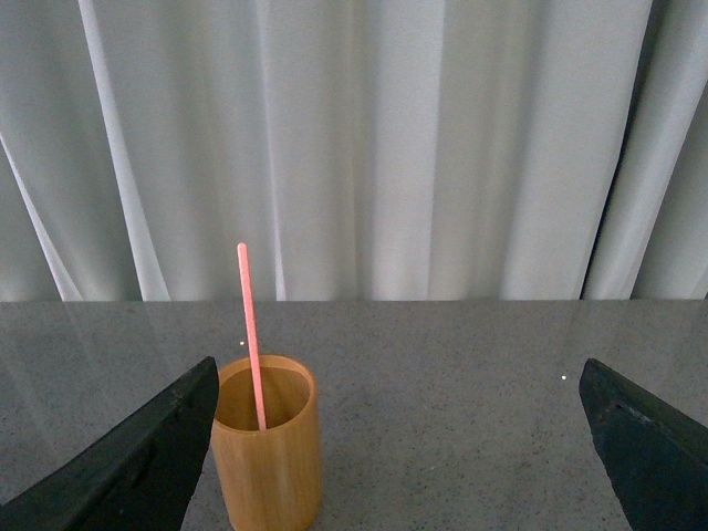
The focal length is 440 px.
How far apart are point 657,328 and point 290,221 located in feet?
1.703

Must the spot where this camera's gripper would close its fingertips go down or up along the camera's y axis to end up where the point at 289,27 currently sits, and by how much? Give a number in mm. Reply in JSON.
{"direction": "up", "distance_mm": 284}

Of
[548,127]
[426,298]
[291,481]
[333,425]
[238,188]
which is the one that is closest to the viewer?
[291,481]

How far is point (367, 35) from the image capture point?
50.2 cm

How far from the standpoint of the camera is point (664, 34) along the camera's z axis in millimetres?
500

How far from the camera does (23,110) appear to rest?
514mm

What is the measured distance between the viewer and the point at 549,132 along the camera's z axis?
54.3 centimetres

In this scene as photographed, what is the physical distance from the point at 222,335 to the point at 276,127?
0.908 feet

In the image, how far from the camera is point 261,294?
0.674 m

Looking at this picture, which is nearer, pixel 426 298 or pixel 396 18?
pixel 396 18

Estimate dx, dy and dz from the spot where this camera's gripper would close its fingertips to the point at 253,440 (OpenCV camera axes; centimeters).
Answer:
(-7.4, 8.9, 18.8)

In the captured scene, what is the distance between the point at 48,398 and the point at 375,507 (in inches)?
15.16

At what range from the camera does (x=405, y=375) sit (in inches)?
20.37

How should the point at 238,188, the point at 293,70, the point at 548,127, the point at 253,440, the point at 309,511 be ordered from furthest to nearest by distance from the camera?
the point at 238,188, the point at 548,127, the point at 293,70, the point at 309,511, the point at 253,440

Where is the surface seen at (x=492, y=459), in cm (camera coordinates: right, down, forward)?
(13.1, 17.9, 41.5)

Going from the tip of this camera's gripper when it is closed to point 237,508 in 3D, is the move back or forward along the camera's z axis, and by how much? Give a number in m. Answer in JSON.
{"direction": "forward", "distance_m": 0.230}

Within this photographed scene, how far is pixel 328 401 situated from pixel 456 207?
30.0cm

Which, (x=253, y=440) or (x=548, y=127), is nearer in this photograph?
(x=253, y=440)

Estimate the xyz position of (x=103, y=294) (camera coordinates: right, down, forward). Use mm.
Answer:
(-379, 36, 661)

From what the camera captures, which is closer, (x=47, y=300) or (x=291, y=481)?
(x=291, y=481)

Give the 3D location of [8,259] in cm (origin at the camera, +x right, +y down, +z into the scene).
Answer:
(-50.7, -1.7, 63.9)

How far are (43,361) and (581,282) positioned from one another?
742 millimetres

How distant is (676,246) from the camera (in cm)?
63.0

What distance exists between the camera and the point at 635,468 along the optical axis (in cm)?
8.2

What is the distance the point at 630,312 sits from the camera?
24.60 inches

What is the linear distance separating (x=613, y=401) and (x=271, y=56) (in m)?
0.492

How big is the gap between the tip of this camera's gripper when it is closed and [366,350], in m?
0.465
